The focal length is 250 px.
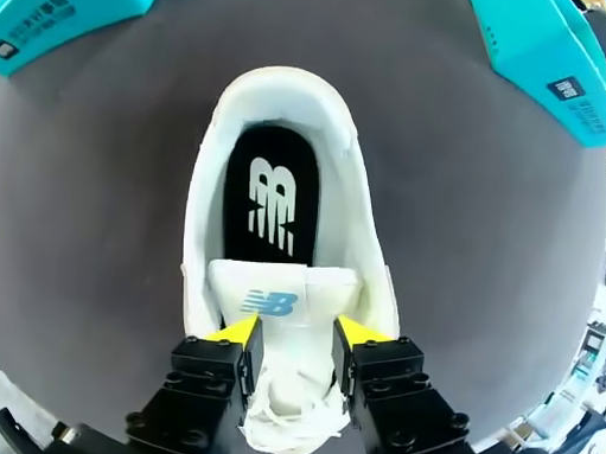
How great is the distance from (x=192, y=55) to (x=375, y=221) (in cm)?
21.9

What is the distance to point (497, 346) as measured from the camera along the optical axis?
23.7 cm

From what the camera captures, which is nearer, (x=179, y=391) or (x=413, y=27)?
(x=179, y=391)

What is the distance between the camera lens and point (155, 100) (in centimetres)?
17.0

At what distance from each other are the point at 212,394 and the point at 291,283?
54 mm

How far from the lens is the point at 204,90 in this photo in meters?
0.17

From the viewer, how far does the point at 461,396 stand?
23.9 cm

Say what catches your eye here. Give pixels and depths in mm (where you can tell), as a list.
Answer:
- black insole (274, 194): 148 mm
- shoe (282, 84)
- white tongue (285, 296): 102 mm

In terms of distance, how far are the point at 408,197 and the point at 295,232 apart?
110mm

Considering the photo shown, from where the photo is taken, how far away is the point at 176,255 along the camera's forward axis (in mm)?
186

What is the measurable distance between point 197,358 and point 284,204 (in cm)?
10.0

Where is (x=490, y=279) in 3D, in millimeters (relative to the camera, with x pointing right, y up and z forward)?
(213, -59, 221)

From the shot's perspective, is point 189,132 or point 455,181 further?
point 455,181

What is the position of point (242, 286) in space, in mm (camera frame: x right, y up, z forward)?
(-26, -25, 102)

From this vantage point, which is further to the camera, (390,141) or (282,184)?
(390,141)

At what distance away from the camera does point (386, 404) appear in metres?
0.06

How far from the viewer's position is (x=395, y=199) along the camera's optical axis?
0.655ft

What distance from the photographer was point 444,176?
7.98 inches
